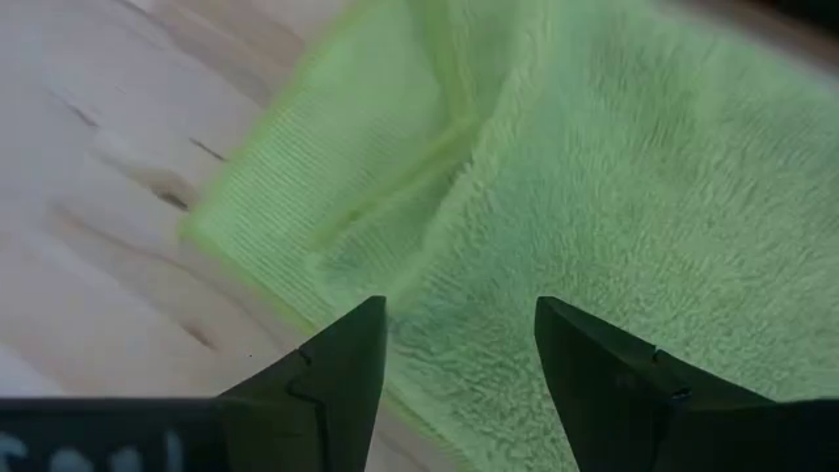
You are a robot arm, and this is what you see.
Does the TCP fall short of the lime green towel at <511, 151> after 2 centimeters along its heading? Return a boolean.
true

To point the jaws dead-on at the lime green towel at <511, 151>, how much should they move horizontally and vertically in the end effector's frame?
It's 1.6 centimeters to the right and 3.6 centimeters up in the gripper's frame.

